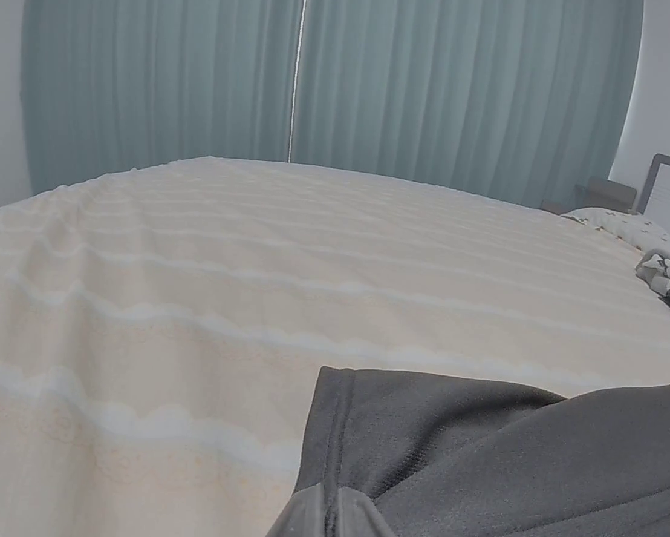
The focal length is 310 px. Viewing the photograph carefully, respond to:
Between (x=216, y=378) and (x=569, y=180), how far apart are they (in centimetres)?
201.6

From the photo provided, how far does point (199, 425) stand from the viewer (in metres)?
0.109

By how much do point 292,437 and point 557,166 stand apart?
193.4 centimetres

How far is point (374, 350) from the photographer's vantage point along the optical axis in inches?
7.00

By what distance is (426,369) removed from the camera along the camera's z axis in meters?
0.167

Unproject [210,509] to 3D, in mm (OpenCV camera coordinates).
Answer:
(-41, 77, 78)

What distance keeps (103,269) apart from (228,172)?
2.086 feet

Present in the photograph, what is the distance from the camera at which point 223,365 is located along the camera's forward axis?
146 millimetres

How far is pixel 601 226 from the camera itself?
102.8cm

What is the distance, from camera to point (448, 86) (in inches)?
52.68

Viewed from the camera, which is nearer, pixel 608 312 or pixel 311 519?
pixel 311 519

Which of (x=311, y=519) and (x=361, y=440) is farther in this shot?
(x=361, y=440)

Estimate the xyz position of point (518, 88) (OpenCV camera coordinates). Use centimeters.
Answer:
(86.4, -89.9, 131.7)

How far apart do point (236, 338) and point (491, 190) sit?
5.547 feet

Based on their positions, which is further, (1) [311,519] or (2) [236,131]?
(2) [236,131]

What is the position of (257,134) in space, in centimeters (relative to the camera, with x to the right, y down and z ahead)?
(-35.8, -63.9, 143.9)

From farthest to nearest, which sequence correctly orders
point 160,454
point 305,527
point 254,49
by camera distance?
point 254,49 → point 160,454 → point 305,527

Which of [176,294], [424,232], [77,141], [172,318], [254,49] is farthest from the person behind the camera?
[77,141]

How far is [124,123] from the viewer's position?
1389 millimetres

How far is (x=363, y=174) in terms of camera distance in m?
1.041

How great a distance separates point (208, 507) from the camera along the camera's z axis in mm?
79

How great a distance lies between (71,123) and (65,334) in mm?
1971

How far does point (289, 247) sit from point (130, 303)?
6.50 inches
